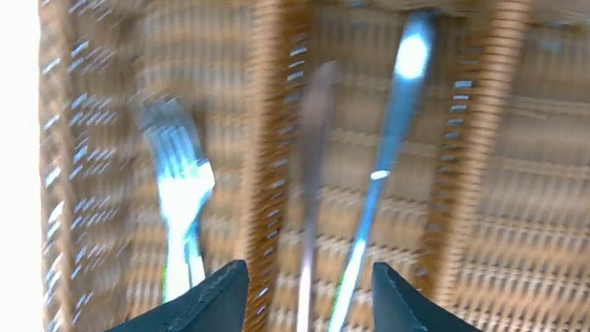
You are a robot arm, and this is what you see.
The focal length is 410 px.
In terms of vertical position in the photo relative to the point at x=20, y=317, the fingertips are further up.
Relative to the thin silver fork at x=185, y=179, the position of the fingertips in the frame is lower.
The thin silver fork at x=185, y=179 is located 0.11 m from the end effector's fingertips.
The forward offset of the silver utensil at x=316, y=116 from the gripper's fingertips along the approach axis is 0.10 m.
